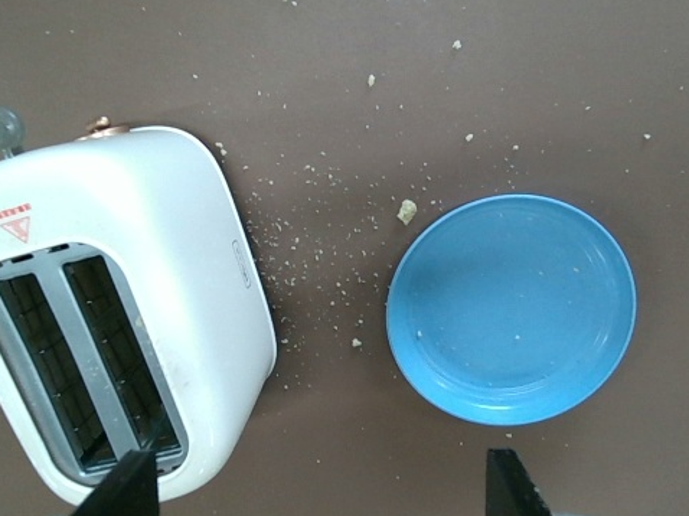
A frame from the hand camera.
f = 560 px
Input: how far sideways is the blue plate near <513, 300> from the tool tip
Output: Approximately 13.7 cm to the right.
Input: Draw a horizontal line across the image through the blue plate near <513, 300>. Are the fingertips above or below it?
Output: In the image, the fingertips are below the blue plate near <513, 300>.
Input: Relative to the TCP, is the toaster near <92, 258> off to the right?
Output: no
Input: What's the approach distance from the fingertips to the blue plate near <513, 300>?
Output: 29.7 cm along the approach axis.
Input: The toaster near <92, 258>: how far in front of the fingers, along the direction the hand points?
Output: Around 15.3 cm to go.
